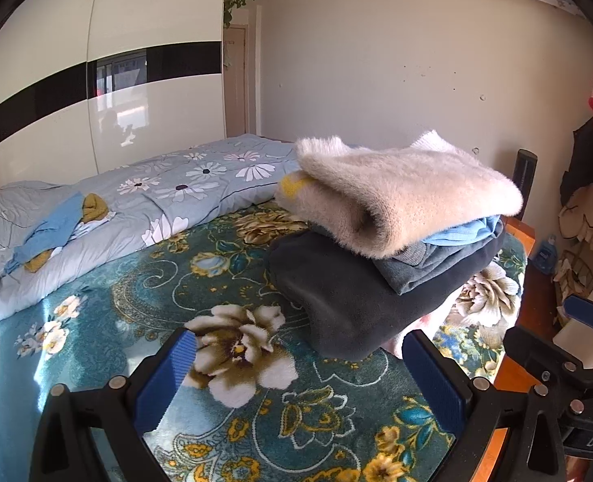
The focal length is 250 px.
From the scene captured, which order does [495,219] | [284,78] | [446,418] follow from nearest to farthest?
[446,418]
[495,219]
[284,78]

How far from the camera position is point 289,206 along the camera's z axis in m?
0.291

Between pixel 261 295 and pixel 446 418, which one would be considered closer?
pixel 446 418

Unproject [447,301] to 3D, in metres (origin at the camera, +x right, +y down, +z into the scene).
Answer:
(0.218, 0.084, 0.304)

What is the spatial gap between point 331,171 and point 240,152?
0.954m

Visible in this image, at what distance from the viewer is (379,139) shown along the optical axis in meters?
2.021

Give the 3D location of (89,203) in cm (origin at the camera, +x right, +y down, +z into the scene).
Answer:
(-58.9, -11.9, 52.4)

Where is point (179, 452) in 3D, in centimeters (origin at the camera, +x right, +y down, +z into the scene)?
(-12.2, 21.4, 16.6)

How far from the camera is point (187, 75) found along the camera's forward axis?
140.5cm

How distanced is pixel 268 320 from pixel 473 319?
0.323 m

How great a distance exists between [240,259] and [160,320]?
0.185 meters

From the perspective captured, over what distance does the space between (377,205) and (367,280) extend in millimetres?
107

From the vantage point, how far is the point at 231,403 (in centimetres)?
22.5

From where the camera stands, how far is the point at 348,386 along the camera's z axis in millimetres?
244

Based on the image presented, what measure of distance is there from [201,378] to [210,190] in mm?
488

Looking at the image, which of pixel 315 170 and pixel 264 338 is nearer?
pixel 315 170

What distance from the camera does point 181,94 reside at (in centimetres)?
145.4

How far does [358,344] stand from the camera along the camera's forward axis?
0.220 m

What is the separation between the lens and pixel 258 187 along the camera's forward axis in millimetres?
650

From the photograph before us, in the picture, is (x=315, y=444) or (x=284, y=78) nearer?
(x=315, y=444)

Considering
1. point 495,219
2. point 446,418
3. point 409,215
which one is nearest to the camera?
point 446,418

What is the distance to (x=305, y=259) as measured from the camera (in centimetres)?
30.6

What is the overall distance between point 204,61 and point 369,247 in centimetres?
197.1
